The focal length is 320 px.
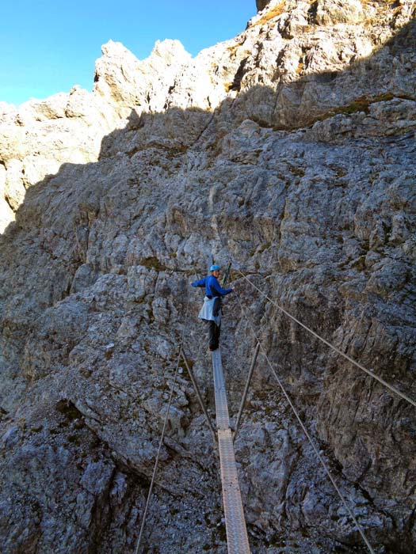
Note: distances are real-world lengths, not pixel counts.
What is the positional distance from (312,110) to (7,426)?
22175mm

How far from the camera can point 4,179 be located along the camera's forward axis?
30.7 m

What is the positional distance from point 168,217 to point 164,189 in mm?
3879

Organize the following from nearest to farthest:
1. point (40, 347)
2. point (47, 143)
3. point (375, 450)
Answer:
point (375, 450)
point (40, 347)
point (47, 143)

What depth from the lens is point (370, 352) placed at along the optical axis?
848 cm

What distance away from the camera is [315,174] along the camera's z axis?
14.5 m

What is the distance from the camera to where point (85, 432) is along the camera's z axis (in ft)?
38.8

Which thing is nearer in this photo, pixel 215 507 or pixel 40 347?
pixel 215 507

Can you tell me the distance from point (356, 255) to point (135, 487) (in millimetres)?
10978

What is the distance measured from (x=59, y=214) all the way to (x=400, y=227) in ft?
78.5

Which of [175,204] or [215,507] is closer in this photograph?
[215,507]

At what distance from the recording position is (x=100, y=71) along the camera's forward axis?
107 feet

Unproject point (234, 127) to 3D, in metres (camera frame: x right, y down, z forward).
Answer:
(1.78, -10.15, 21.56)

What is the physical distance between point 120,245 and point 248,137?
10.3 meters

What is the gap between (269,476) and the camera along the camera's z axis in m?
9.04

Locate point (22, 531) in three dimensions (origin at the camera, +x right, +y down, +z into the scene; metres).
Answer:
(-5.62, 7.73, 9.62)

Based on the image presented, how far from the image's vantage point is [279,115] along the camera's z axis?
1977 centimetres

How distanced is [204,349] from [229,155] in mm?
12174

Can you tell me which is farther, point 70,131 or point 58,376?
point 70,131

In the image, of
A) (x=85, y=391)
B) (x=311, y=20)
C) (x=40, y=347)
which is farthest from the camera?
(x=311, y=20)

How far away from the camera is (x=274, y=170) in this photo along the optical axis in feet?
52.7

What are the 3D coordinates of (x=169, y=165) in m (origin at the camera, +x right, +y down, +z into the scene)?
(-2.71, -7.99, 22.61)

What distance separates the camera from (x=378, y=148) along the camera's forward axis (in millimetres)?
14578
